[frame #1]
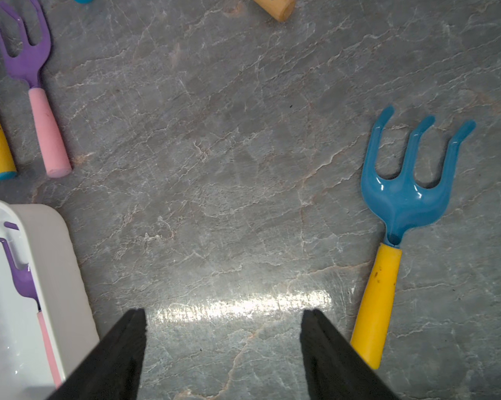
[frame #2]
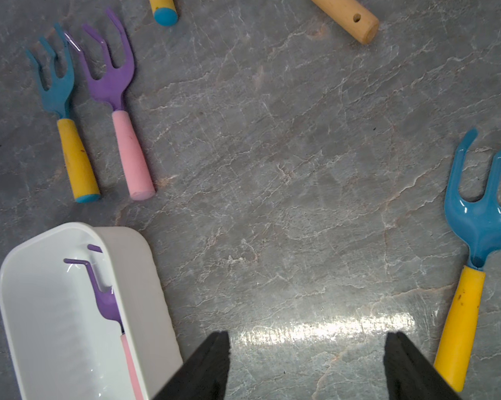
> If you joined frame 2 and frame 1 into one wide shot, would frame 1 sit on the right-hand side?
yes
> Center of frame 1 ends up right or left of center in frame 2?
right
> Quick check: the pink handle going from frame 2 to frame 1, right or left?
left
